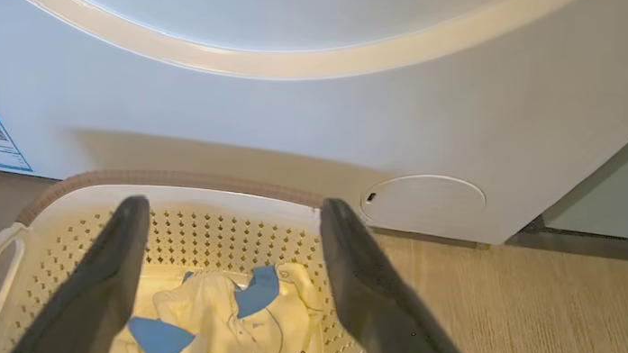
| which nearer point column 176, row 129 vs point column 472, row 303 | point column 176, row 129 |
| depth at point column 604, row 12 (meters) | 0.267 |
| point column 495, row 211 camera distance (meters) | 0.459 |
